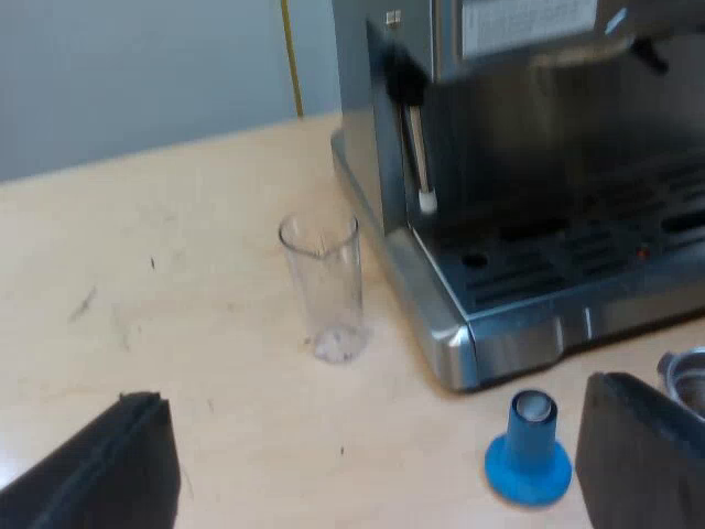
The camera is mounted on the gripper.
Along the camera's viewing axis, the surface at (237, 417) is 46.5 centimeters out.
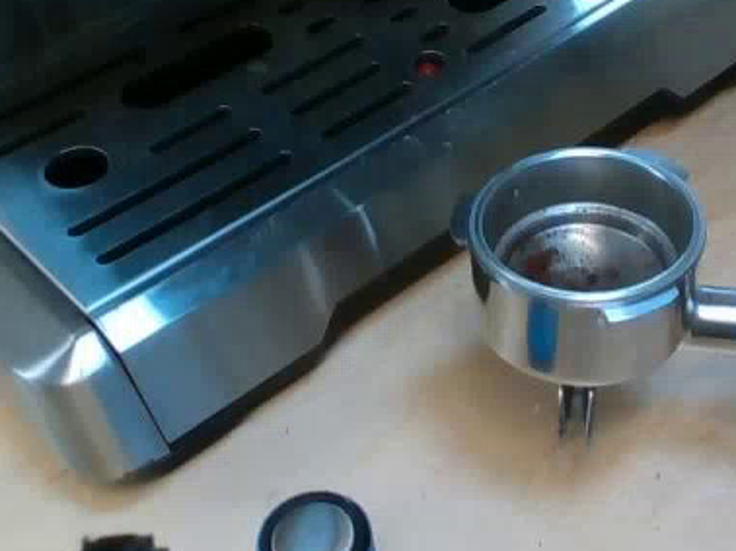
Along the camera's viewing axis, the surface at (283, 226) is 34.8 centimeters out.
